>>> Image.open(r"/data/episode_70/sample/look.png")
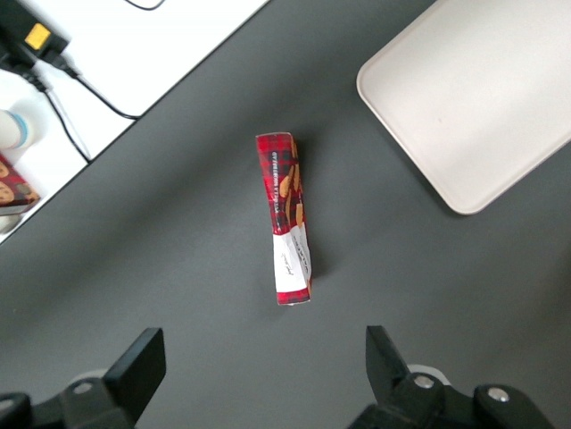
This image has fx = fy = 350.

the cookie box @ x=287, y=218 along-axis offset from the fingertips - 27 cm
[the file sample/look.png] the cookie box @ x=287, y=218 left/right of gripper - right
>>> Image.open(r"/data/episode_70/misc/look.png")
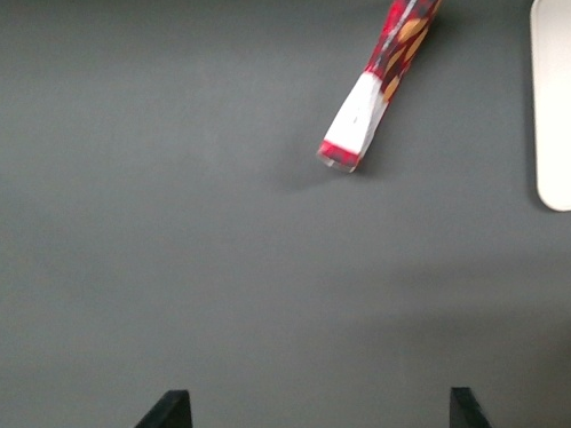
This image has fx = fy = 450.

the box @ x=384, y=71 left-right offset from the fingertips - right by 5 cm
